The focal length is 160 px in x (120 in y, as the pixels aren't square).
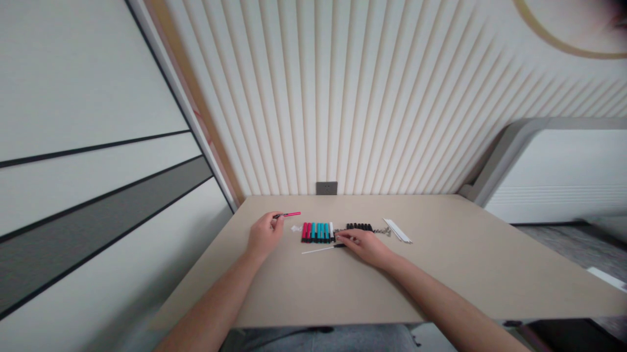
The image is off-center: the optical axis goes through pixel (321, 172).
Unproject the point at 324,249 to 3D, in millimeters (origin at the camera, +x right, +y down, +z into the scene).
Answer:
(9, 267, 407)

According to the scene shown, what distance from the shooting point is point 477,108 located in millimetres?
486

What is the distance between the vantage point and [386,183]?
25.93 inches

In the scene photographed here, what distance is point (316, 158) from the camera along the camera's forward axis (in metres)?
0.569

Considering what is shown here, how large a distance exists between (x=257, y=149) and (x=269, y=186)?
213 millimetres

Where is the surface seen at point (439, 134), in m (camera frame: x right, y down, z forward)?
(0.407, -0.176, 0.536)

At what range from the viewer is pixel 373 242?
1.156 ft

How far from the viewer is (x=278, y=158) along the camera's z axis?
0.562 meters

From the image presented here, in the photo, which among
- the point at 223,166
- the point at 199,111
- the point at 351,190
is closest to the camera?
the point at 199,111

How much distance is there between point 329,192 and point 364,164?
0.216 meters

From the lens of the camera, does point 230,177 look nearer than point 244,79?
No

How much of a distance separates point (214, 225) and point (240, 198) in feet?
0.539

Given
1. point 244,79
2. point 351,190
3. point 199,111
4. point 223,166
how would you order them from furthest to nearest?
point 351,190
point 223,166
point 199,111
point 244,79

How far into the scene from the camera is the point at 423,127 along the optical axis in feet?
1.687

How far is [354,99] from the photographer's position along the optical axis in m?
0.450

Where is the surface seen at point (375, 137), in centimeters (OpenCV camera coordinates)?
(18.5, -16.0, 52.9)

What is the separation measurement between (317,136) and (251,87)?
0.248 m

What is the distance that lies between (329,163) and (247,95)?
0.365 meters

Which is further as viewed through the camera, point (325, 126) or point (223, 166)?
point (223, 166)

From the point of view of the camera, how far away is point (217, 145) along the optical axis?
1.727 feet

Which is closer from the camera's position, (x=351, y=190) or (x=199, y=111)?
(x=199, y=111)

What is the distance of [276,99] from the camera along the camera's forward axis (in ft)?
1.439

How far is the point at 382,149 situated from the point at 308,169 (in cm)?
28.5
